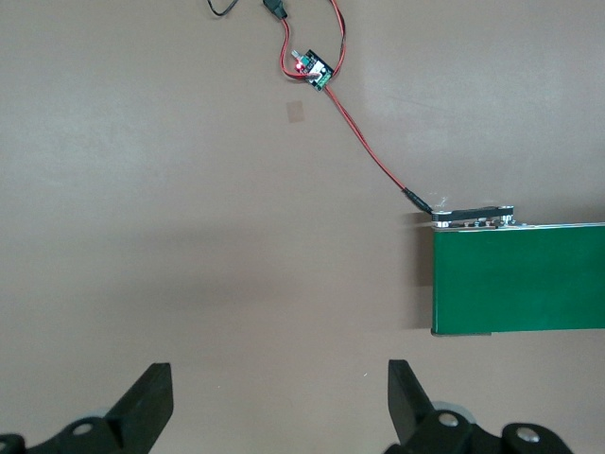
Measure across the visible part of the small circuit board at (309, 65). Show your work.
Physical size ~ 6.5 cm
Edges: (294, 50), (326, 82)
Size in the image = sqrt((326 - 294)**2 + (82 - 50)**2) = 45 px
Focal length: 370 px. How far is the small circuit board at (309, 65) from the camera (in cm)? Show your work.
Depth = focal length * physical size / size in the image = 370 * 6.5 / 45 = 53.4 cm
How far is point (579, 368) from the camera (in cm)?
59.3
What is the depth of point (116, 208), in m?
0.580
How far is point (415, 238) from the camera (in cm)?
56.8
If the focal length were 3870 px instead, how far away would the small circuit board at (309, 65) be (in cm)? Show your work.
Depth = focal length * physical size / size in the image = 3870 * 6.5 / 45 = 559.0 cm
